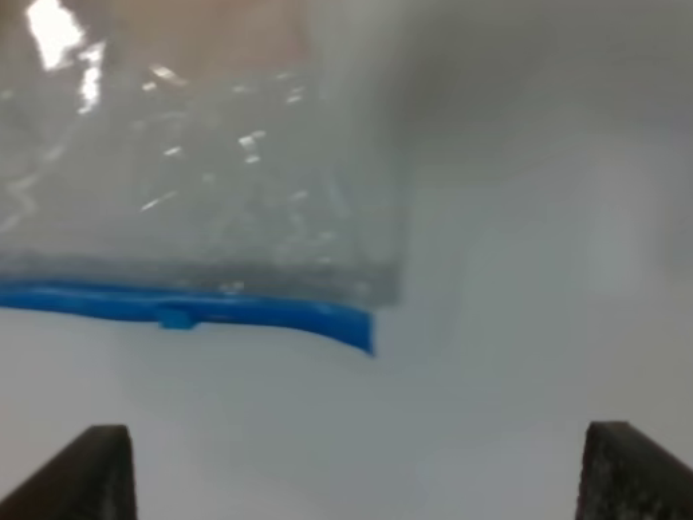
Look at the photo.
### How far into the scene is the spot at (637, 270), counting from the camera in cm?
17.3 centimeters

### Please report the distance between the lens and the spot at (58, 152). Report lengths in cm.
24.3 centimeters

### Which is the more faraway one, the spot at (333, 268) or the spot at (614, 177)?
the spot at (333, 268)

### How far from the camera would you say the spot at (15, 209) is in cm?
25.2 centimeters

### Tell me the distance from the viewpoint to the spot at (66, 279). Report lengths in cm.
24.2 centimeters

